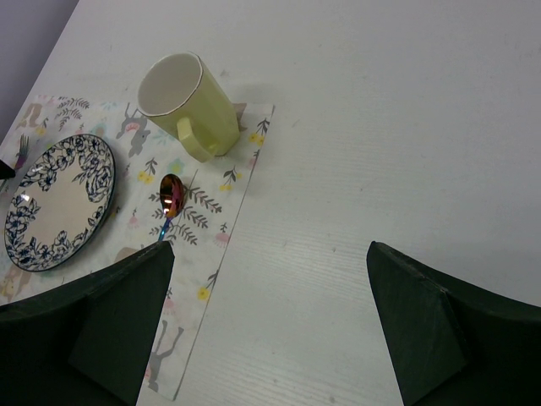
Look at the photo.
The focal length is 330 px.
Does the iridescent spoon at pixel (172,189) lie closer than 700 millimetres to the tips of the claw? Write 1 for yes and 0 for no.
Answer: 1
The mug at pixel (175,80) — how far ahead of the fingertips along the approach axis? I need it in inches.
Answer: 10.0
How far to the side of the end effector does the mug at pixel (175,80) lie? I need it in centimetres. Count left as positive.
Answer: 10.3
